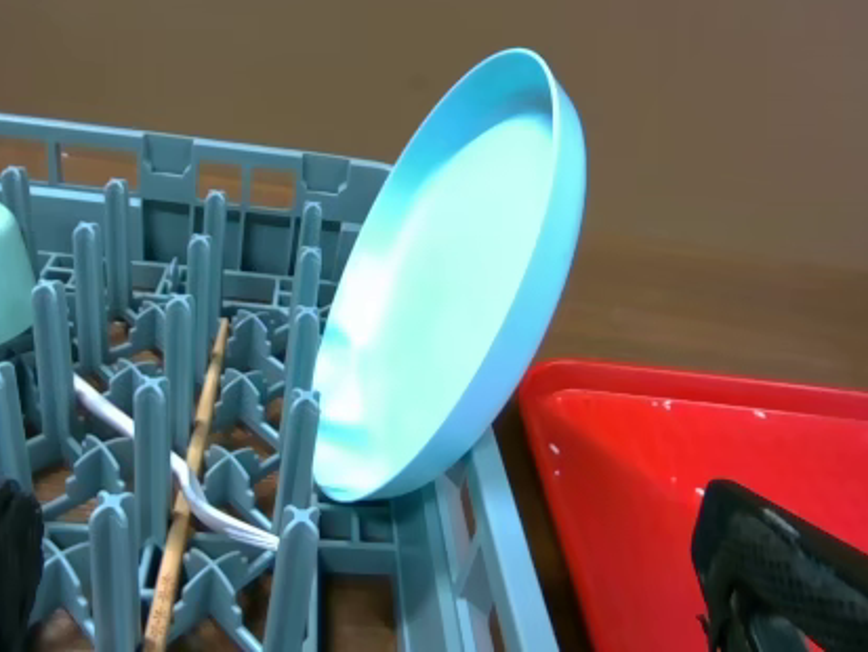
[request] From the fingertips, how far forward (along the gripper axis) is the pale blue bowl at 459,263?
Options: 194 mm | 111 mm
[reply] 194 mm
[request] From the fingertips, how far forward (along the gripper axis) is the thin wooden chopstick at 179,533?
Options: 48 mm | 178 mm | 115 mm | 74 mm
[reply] 115 mm
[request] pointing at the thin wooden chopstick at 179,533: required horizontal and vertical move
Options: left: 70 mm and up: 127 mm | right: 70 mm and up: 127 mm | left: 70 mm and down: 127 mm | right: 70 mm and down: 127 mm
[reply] left: 70 mm and down: 127 mm
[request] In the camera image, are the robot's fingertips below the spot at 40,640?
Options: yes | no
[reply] no
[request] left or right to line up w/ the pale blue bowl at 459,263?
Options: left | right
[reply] right
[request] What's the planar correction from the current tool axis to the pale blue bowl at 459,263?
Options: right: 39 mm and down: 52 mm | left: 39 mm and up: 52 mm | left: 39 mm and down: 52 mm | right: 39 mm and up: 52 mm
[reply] right: 39 mm and down: 52 mm
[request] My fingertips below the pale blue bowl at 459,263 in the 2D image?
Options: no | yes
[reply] yes
